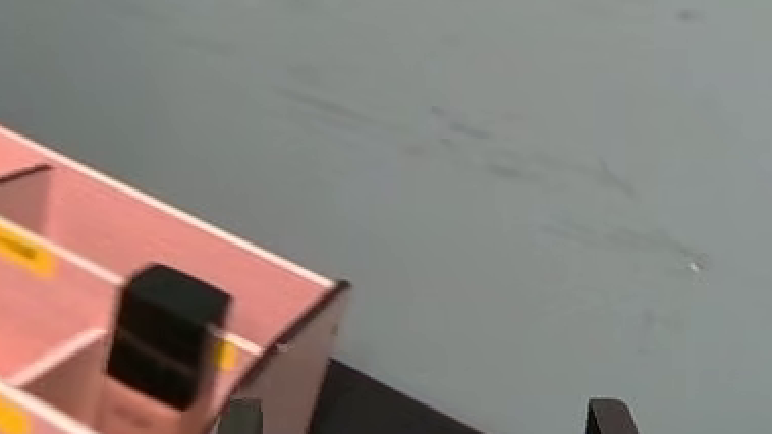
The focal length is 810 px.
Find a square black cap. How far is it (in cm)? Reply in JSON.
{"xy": [166, 335], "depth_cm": 29.3}
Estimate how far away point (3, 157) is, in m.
0.41
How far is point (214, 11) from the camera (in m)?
0.53
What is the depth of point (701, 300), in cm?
46.2
